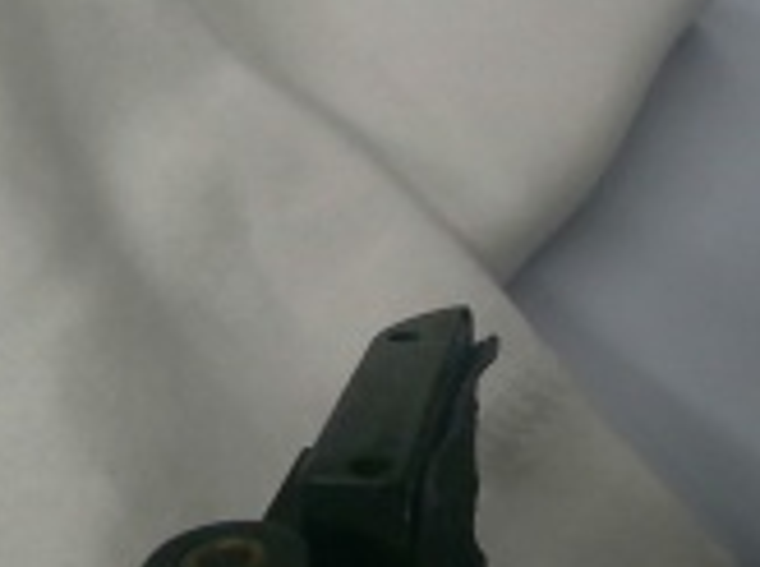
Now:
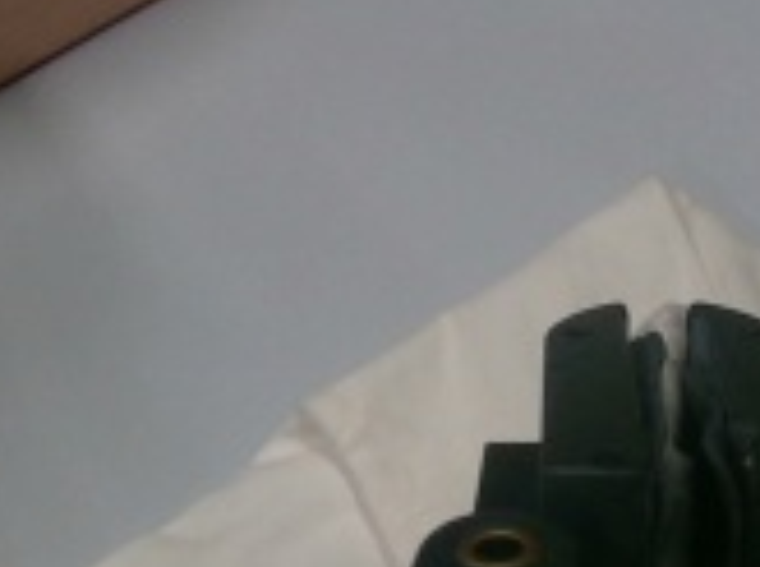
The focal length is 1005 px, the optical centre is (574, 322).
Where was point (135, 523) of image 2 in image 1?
out of view
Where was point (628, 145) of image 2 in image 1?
out of view
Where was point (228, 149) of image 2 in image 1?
out of view
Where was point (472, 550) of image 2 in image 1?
on the gripper
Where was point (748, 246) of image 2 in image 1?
out of view
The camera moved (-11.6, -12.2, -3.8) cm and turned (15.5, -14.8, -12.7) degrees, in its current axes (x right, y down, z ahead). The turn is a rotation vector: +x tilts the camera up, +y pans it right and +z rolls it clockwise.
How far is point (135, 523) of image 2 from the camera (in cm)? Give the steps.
Match in image 1: out of view, so can't triangulate
Estimated depth ≈ 28.1 cm
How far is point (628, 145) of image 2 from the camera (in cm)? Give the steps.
Match in image 1: out of view, so can't triangulate
Estimated depth ≈ 33.3 cm
